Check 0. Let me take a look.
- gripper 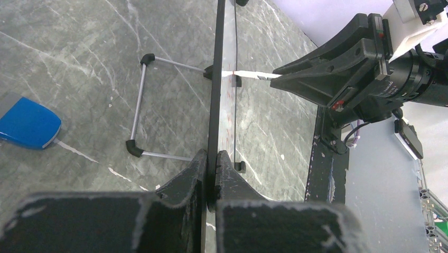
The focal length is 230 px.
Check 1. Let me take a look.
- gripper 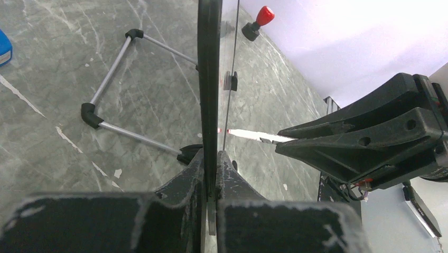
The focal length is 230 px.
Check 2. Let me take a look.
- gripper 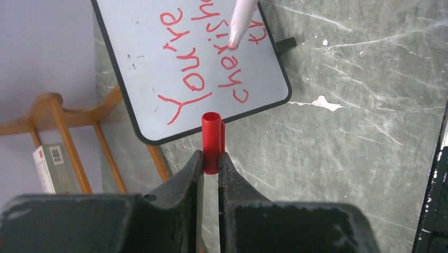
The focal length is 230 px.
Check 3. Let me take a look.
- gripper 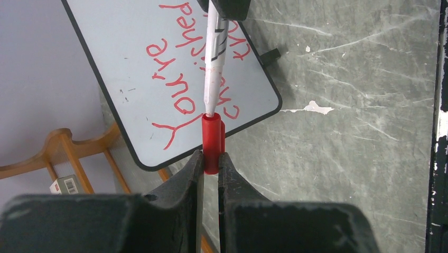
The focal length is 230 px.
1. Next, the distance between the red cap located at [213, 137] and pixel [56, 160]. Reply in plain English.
The direct distance between the red cap located at [213, 137] and pixel [56, 160] works out to 534 millimetres.
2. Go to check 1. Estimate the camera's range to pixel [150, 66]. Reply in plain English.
In camera coordinates, pixel [150, 66] has a depth of 293 millimetres.
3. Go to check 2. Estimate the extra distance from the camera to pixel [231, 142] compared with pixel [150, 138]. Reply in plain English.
Pixel [231, 142] is more remote from the camera than pixel [150, 138] by 163 millimetres.
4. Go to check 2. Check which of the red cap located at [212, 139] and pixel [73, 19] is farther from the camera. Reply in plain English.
As for the red cap located at [212, 139] and pixel [73, 19], the farther away is pixel [73, 19].
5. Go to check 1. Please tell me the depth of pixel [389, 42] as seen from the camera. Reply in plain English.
The depth of pixel [389, 42] is 596 millimetres.
